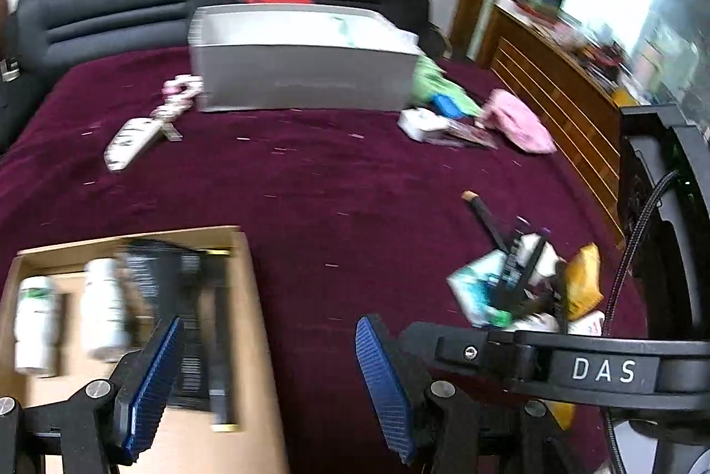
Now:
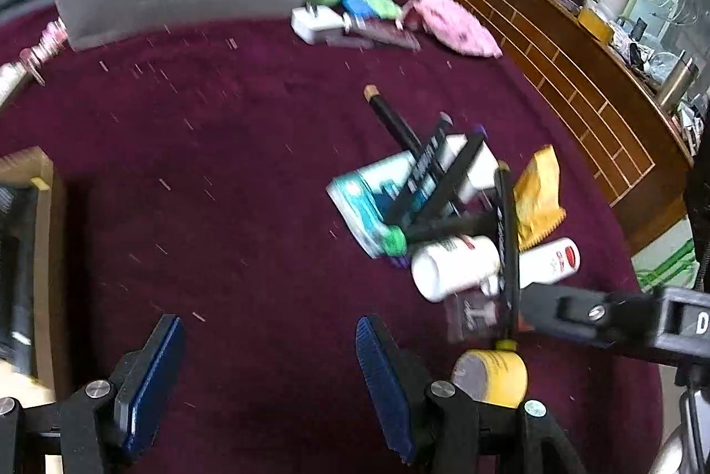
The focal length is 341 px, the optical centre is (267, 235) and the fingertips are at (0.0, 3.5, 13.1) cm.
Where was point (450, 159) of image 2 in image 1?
[527, 255]
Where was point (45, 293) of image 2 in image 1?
[255, 353]
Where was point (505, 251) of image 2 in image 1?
[561, 322]
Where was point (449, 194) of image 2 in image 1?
[525, 282]
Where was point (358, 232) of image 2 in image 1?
[469, 310]
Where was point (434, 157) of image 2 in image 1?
[516, 254]
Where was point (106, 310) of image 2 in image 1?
[292, 368]
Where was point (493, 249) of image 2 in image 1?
[554, 322]
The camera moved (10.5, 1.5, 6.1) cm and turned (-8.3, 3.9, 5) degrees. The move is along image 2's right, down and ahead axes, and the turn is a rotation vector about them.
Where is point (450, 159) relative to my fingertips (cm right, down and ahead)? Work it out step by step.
Same point in image 1: (527, 255)
Lens distortion: too large to triangulate
Depth: about 23.5 cm
Right of the camera: about 14.4 cm
Down from the camera: about -5.9 cm
Offset = (right, down, depth) - fingertips = (14.4, -5.9, 23.5) - (0.0, 3.5, 13.1) = (14.4, -9.4, 10.4) cm
Would the fingertips close on that exact spot? no
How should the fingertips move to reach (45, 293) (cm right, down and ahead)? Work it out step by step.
Same point in image 1: (255, 353)
Lens distortion: too large to triangulate
Depth: about 15.8 cm
Right of the camera: about -12.2 cm
Down from the camera: about 3.2 cm
Offset = (right, down, depth) - fingertips = (-12.2, 3.2, 15.8) - (0.0, 3.5, 13.1) = (-12.2, -0.3, 2.7) cm
Would the fingertips close on that exact spot? no
